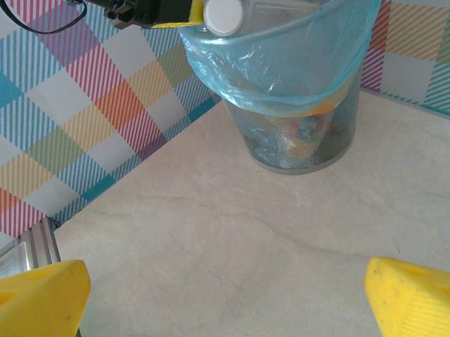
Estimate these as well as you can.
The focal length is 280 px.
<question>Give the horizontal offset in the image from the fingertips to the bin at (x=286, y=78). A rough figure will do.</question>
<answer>7 centimetres to the right.</answer>
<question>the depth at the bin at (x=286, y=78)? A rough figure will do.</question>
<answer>32 centimetres.</answer>
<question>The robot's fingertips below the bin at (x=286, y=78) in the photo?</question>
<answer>Yes.</answer>
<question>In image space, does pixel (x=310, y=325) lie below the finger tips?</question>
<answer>Yes.</answer>
